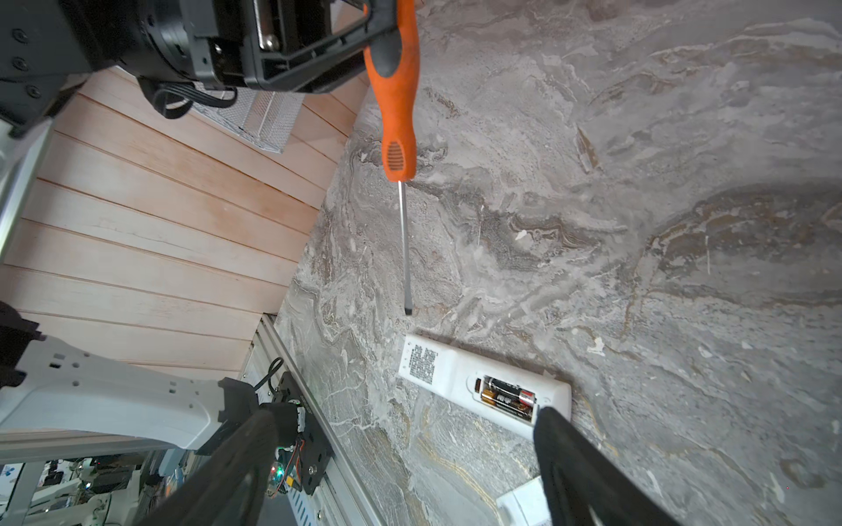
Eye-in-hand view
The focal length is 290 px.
If paint floods the photo upward from the bottom, does the orange-handled screwdriver at (396, 114) stay clear of it longer than the white remote control at (448, 371)?
yes
Viewing this photo on a small screen that starts at the top and scrolls down, which of the orange-handled screwdriver at (396, 114) or the white remote control at (448, 371) comes into view first?
the orange-handled screwdriver
